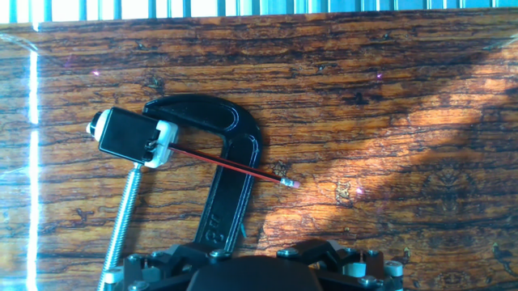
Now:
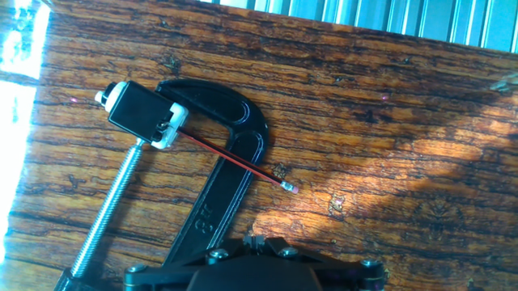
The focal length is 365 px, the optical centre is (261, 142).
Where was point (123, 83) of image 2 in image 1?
[107, 111]
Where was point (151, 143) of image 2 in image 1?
[144, 164]
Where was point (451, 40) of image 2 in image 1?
[428, 7]
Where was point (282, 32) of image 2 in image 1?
[257, 32]
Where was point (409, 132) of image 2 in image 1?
[403, 106]
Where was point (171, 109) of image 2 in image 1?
[157, 127]
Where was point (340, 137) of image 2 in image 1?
[333, 124]
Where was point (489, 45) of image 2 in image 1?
[468, 4]
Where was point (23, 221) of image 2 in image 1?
[42, 261]
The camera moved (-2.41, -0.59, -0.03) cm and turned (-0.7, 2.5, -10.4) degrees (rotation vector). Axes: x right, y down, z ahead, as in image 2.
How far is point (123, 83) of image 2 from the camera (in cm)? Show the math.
In image 1: (107, 111)
Lens distortion: small
Without the rotation = (107, 111) rotated by (0.7, -2.5, 10.4) degrees = (96, 77)
Parallax in x = 96 − 123 = -27 px
Pixels from centre = 96 − 261 = -165 px
Depth = (focal length × move right − pixels from centre × move ahead) / parallax = (365 × (-2.41) − (-165) × (-0.03)) / (-27) = (-879.65 − 4.95) / (-27) = -884.6 / (-27) = 32.8 cm
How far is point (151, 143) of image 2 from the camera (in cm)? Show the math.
In image 1: (144, 164)
Lens distortion: small
Without the rotation = (144, 164) rotated by (0.7, -2.5, 10.4) degrees = (125, 137)
Parallax in x = 125 − 151 = -26 px
Pixels from centre = 125 − 261 = -136 px
Depth = (focal length × move right − pixels from centre × move ahead) / parallax = (365 × (-2.41) − (-136) × (-0.03)) / (-26) = (-879.65 − 4.08) / (-26) = -883.73 / (-26) = 34.0 cm
